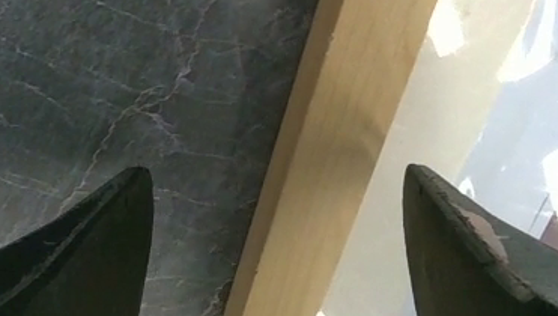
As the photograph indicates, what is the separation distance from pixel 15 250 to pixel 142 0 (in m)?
0.064

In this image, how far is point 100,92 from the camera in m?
0.148

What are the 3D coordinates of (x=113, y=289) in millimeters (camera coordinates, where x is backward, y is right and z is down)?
(-116, -29, 23)

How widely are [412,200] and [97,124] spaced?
74 millimetres

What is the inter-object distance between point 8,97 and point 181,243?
0.197 ft

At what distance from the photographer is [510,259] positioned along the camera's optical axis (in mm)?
92

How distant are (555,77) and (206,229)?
10.1cm

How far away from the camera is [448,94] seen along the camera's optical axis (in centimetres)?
16.5

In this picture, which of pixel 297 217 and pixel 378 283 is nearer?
pixel 297 217

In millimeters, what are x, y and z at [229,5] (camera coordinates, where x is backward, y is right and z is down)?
(-144, -11, -34)

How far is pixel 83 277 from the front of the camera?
99mm

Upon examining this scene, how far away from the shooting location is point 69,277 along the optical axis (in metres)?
0.093

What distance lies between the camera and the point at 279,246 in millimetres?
170

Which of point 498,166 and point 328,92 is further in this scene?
point 498,166

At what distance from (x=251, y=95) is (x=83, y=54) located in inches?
1.59

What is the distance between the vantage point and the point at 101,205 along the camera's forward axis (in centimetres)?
11.7

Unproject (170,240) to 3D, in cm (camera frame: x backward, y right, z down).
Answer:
(-17.6, -2.9, 2.1)

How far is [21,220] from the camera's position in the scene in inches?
6.38

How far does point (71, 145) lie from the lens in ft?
0.505
